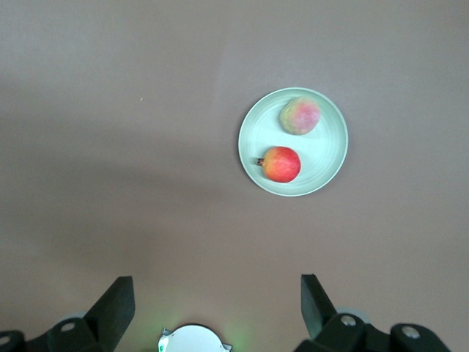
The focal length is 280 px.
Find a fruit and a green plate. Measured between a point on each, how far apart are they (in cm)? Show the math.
Fruit: at (281, 164), depth ≈ 55.6 cm
Green plate: at (321, 148), depth ≈ 60.7 cm
Gap across the image ≈ 10.2 cm
Depth gap = 60.7 - 55.6 = 5.1 cm
Total distance = √(gap across the image² + depth gap²) = √(10.2² + 5.1²) = 11.4 cm
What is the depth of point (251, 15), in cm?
56.2
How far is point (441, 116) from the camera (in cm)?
58.3
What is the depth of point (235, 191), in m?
0.64
